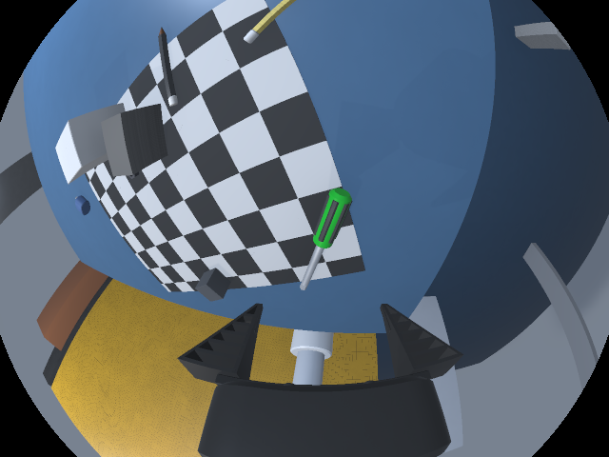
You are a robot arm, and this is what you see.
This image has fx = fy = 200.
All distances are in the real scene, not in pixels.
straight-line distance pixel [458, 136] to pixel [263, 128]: 17 centimeters
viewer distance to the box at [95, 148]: 11 centimeters
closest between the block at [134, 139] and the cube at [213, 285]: The block
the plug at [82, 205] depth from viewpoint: 21 centimeters
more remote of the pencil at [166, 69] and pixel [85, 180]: Pixel [85, 180]
